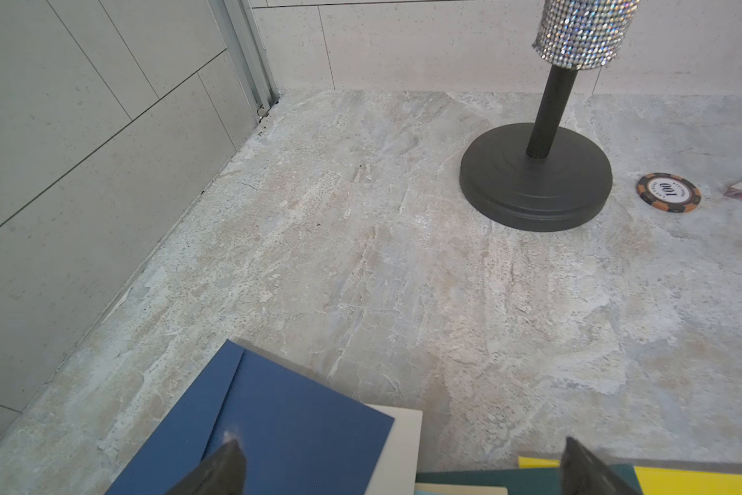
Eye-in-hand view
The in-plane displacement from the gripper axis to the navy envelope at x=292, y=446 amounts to 0.052 meters to the left and 0.049 meters down.
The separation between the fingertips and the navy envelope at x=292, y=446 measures 0.080 meters.
